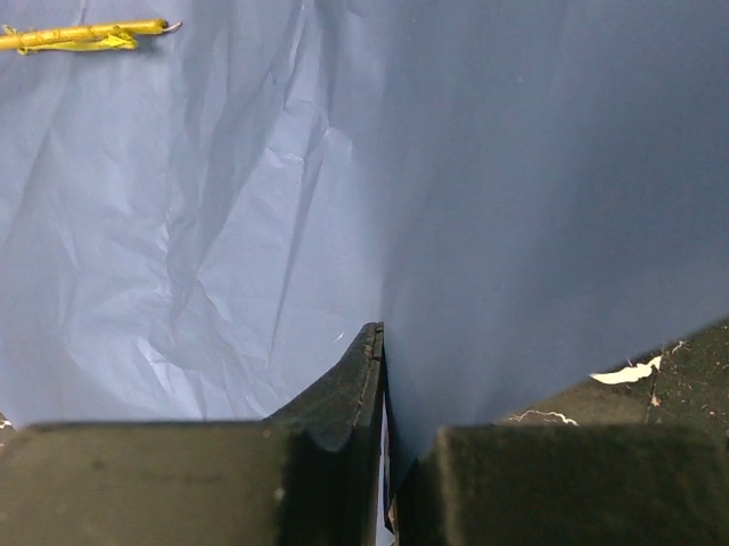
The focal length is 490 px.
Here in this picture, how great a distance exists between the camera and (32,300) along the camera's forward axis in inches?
11.98

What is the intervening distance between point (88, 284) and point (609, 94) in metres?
0.27

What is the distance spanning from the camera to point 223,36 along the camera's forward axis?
210 millimetres

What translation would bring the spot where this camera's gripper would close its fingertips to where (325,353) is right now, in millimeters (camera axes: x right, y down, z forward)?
(-23, 17, 75)

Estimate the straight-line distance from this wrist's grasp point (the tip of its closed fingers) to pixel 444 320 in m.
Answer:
0.05

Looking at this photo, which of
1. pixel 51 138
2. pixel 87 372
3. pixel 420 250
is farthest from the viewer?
pixel 87 372

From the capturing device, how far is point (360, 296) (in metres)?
0.21

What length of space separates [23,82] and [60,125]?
33 mm

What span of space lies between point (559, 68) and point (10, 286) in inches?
12.98

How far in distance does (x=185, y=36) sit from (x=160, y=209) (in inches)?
3.18

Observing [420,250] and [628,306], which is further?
[420,250]

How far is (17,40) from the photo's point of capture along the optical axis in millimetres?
255

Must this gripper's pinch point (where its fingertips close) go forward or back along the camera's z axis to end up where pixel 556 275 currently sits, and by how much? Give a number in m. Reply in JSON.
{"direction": "forward", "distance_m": 0.023}

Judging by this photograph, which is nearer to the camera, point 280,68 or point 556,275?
point 556,275

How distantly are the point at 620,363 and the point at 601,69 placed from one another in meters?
0.10

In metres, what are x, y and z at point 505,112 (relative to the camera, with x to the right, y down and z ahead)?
(0.049, -0.055, 0.167)

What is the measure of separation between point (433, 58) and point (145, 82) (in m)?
0.14

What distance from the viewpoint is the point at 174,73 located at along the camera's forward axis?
224 millimetres

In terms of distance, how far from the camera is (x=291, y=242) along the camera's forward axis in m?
0.22

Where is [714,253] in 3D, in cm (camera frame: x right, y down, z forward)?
(11.2, -0.6, 15.0)

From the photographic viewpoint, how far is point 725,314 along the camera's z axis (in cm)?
15.4

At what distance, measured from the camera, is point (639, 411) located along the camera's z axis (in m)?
0.17

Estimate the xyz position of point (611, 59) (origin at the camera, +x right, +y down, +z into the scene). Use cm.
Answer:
(7.6, -6.5, 14.6)

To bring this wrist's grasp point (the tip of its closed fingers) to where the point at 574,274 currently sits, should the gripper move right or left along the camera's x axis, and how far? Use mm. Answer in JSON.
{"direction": "right", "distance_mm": 69}

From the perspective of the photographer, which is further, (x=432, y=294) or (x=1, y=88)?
(x=1, y=88)

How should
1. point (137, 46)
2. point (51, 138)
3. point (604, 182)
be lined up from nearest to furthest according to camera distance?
point (604, 182), point (137, 46), point (51, 138)

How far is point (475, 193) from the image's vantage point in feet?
0.59
